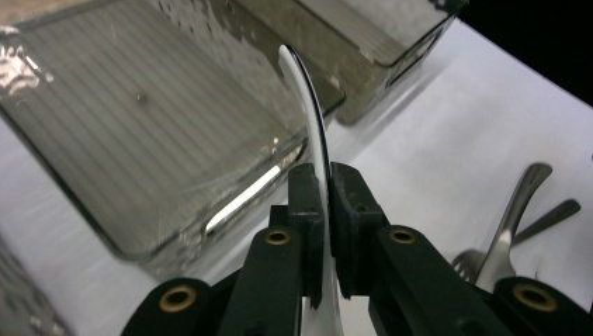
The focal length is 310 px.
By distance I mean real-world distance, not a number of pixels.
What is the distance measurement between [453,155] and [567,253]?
12.5 cm

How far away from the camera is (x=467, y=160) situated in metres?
0.291

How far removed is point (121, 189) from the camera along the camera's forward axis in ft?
0.687

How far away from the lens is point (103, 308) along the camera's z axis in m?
0.177

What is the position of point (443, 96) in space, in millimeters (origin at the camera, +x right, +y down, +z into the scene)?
(158, -77, 327)

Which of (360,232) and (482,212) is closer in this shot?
(360,232)

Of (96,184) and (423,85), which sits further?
(423,85)

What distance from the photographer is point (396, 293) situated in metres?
0.058

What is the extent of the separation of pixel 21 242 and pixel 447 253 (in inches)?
11.55

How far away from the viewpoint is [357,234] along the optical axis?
0.244 feet

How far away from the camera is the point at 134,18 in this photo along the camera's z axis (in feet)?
0.940

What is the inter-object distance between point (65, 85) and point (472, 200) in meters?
0.354

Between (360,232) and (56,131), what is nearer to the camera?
(360,232)

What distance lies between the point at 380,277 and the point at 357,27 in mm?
341

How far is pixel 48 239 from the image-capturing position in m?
0.188

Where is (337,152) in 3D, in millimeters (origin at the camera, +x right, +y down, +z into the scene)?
(36, -13, 265)

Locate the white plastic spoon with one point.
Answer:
(312,131)

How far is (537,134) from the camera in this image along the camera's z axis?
330mm
